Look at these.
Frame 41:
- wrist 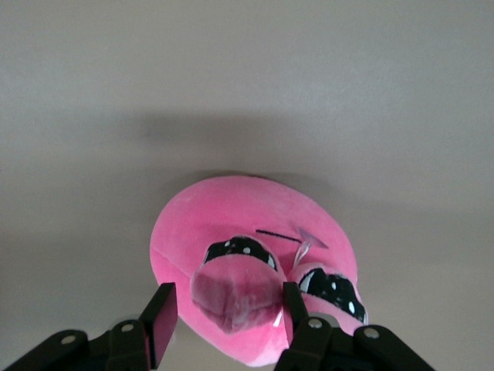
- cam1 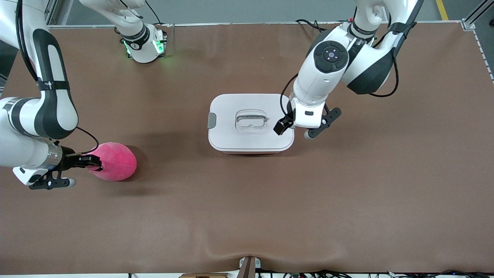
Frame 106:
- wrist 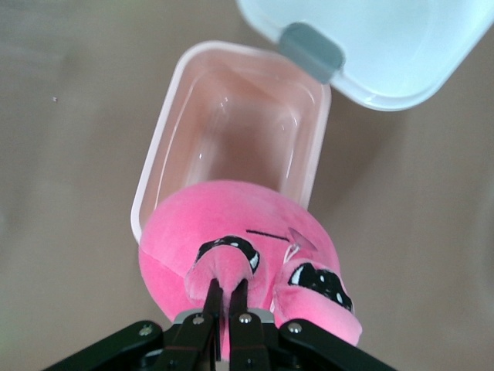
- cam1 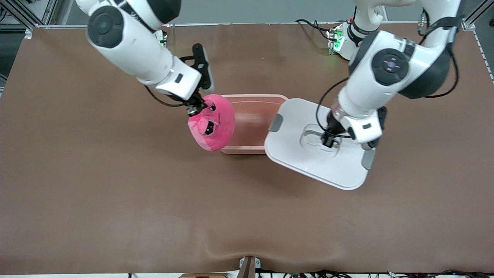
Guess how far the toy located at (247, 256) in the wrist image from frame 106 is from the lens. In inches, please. ~6.7 inches
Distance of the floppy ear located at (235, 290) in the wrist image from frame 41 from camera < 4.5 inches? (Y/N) N
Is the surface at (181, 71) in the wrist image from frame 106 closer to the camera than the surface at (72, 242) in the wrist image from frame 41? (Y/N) N
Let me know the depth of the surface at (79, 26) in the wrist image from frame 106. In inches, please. ~24.6 inches
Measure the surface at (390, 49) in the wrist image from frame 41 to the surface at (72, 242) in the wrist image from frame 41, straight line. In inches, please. ~15.8 inches
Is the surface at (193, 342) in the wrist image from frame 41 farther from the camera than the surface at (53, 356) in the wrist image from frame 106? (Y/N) N
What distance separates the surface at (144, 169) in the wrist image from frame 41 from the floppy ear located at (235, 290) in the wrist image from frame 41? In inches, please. ~8.2 inches
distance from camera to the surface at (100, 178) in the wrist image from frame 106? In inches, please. ~22.5 inches
